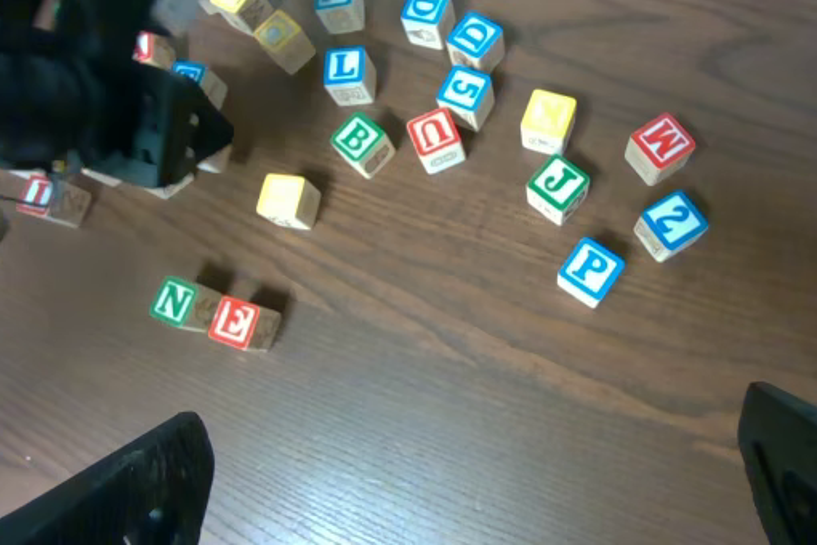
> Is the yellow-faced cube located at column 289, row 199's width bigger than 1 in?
Yes.
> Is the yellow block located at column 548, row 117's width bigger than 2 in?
No.
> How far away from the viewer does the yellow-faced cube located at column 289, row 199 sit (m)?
The depth is 0.361 m.
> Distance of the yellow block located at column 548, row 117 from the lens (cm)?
Looks like 34.5 cm.
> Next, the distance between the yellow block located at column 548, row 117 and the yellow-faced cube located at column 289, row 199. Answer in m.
I get 0.186 m.
